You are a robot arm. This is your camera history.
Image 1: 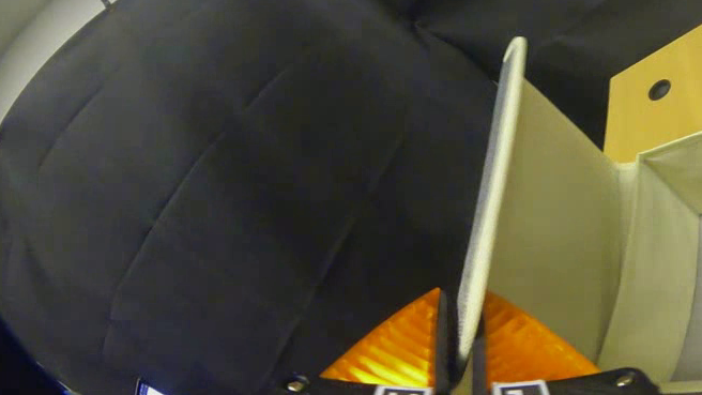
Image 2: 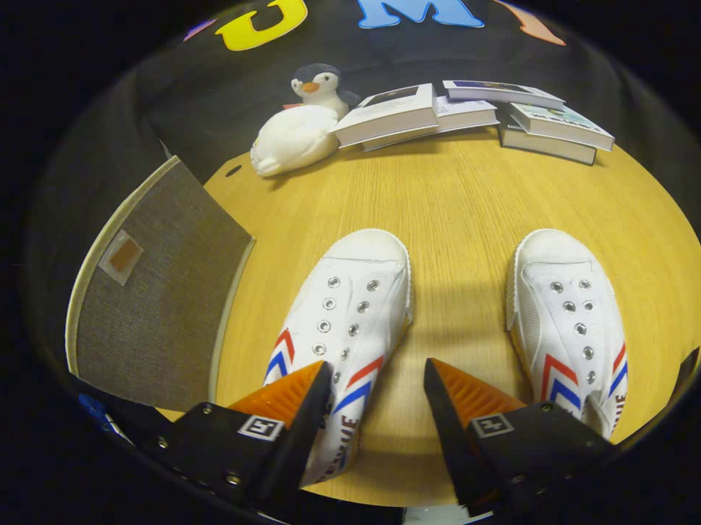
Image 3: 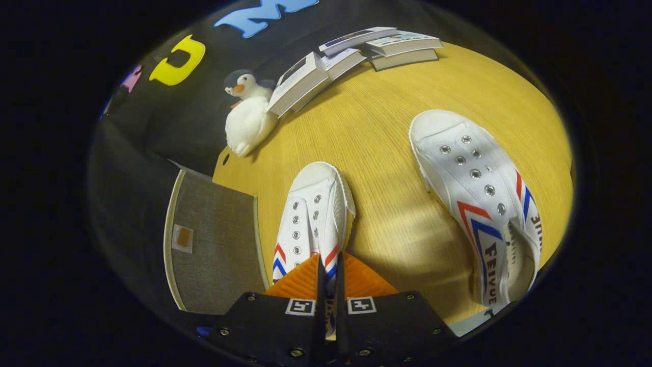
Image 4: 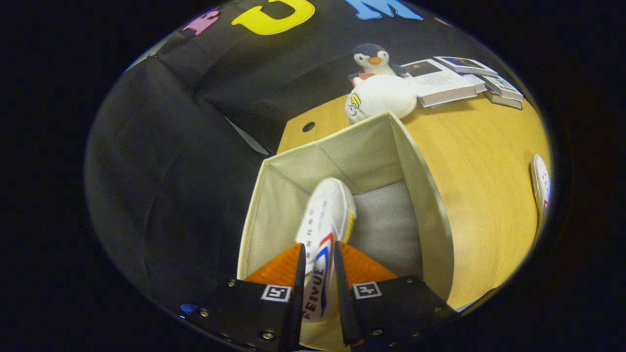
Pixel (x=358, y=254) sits 10.9 cm from the camera.
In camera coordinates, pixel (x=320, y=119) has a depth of 55.5 cm.
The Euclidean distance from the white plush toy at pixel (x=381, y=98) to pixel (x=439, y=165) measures 20.3 cm.
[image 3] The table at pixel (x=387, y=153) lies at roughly 19.4 cm from the camera.
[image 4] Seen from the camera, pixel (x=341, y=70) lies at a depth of 50.6 cm.
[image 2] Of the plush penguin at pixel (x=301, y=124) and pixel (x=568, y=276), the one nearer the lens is pixel (x=568, y=276).
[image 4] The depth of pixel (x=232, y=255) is 61.1 cm.
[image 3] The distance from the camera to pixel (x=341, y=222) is 14.4 cm.
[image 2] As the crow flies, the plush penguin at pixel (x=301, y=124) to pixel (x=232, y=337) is 37.1 cm.
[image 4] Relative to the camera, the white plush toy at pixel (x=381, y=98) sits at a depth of 28.5 cm.
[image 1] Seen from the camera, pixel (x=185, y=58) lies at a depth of 69.5 cm.
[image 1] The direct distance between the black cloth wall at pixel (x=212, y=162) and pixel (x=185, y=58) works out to 29.3 cm.
